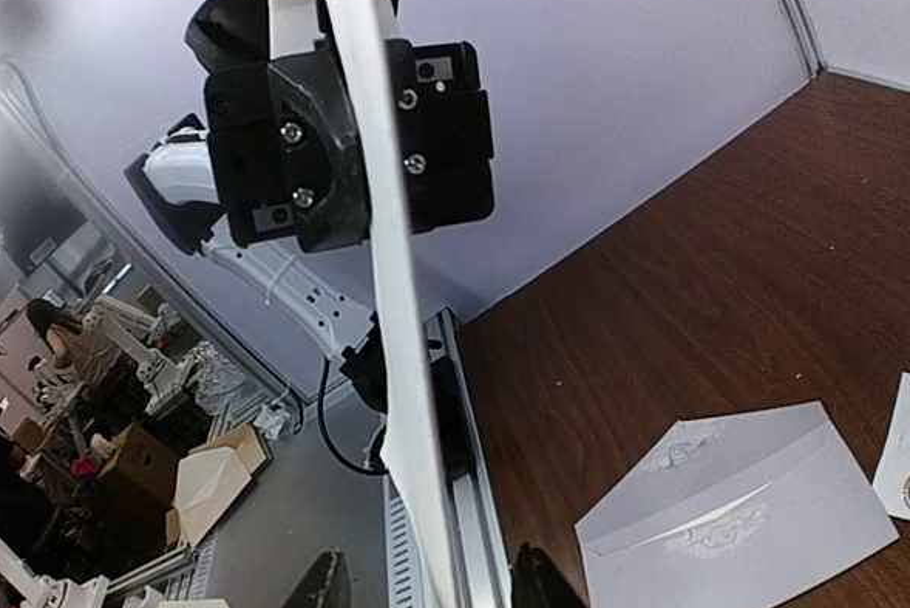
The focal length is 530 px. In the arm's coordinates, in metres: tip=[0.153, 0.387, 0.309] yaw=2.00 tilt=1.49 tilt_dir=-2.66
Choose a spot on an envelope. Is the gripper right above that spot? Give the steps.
Envelope: at (743, 511)
Where the gripper would land: below the image
Offset right in the image: about 0.070 m
Offset up in the image: about 0.136 m
Image right, in the arm's axes = (cos(yaw), sin(yaw)) = (cos(2.00), sin(2.00)) = (-0.416, 0.909)
Image up, in the arm's axes = (-sin(yaw), cos(yaw)) = (-0.909, -0.416)
Move = offset right * image right + offset up * image up = 0.070 * (-0.416, 0.909) + 0.136 * (-0.909, -0.416) = (-0.153, 0.007) m
New position = tip + move = (0.153, 0.387) + (-0.153, 0.007) = (0.000, 0.394) m
Distance to move = sqrt((-0.153)^2 + 0.007^2) = 0.153 m
Lined up (within 0.02 m)? 0.153 >= 0.02, so no
